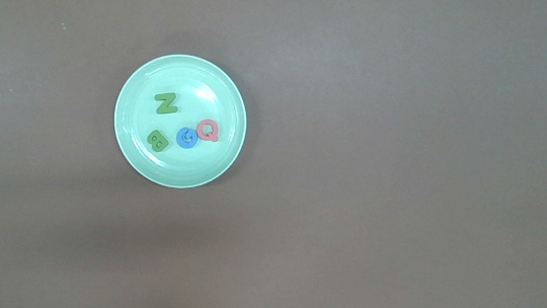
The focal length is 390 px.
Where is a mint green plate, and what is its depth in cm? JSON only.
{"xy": [180, 121], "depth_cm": 60.7}
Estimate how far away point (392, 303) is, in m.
0.655
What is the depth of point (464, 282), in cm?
64.5
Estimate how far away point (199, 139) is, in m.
0.609
